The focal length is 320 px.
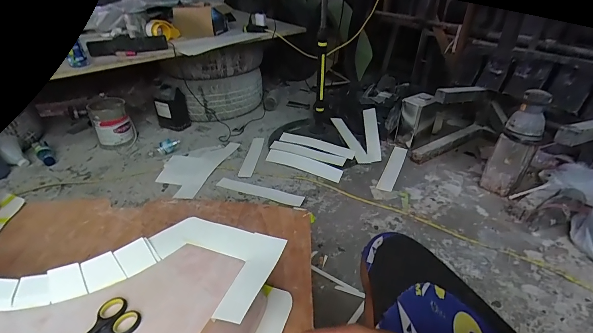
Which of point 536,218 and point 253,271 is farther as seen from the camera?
point 536,218

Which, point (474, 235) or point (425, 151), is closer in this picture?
point (474, 235)

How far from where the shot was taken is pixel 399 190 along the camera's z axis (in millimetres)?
1262

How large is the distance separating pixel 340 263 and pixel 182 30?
4.527 feet

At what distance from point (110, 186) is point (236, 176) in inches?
20.40

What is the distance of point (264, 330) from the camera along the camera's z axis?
1.799ft

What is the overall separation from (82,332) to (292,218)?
0.466 m

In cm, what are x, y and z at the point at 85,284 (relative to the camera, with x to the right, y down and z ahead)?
(-31.0, 17.4, 46.7)

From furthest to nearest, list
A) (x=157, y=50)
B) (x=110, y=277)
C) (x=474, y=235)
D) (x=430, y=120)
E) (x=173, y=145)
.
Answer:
(x=430, y=120) > (x=173, y=145) > (x=157, y=50) > (x=474, y=235) > (x=110, y=277)

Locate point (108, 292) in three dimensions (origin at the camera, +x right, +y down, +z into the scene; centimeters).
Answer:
(-27.6, 18.4, 46.5)

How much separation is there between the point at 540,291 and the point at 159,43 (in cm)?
160.9

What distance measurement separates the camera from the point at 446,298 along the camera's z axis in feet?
1.431

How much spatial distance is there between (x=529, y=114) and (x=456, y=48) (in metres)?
0.980

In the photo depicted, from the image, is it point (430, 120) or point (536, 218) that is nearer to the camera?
point (536, 218)

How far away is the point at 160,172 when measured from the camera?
4.491ft

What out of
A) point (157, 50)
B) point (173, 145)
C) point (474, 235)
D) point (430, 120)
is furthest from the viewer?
point (430, 120)

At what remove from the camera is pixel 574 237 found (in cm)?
102.7

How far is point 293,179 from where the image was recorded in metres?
1.345

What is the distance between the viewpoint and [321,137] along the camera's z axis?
1.491m

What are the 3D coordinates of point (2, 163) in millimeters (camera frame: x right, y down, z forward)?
(-1277, -15, 1380)

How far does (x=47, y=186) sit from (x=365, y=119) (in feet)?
4.798

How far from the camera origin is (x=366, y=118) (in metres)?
1.642

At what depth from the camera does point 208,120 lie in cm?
179.1
